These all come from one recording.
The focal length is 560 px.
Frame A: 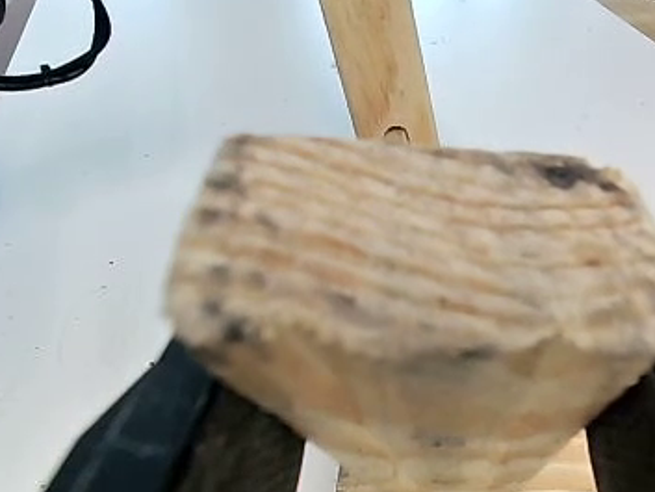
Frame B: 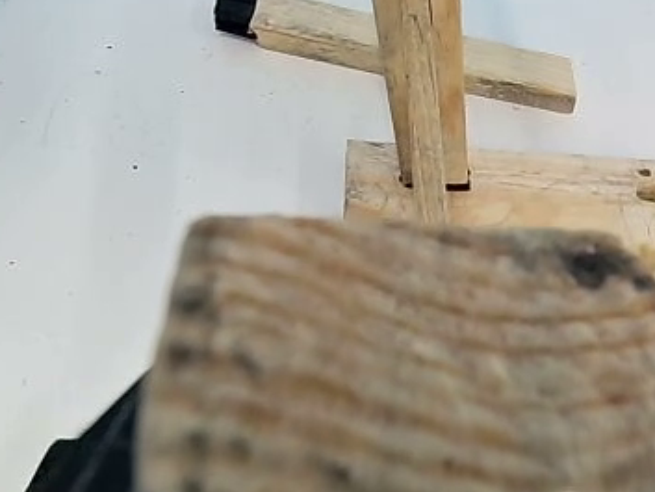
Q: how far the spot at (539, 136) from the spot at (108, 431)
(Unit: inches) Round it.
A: 13 inches
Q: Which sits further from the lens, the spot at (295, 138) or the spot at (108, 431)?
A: The spot at (295, 138)
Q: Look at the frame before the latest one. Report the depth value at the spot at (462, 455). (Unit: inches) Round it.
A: 3 inches
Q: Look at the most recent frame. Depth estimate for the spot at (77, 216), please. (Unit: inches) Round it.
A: 13 inches
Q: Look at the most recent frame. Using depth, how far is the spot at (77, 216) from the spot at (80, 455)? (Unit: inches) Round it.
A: 11 inches
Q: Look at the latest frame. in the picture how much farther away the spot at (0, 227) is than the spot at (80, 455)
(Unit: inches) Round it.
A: 10 inches
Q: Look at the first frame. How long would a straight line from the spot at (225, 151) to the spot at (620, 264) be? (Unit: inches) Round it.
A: 2 inches
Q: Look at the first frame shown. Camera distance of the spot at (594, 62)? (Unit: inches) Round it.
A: 23 inches
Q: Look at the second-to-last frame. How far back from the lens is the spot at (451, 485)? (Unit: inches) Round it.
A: 3 inches
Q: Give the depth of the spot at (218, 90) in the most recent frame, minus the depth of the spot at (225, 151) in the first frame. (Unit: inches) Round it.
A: 12 inches
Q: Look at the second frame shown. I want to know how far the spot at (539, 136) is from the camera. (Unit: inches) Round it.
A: 14 inches
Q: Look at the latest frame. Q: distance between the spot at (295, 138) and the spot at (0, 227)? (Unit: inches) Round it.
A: 6 inches
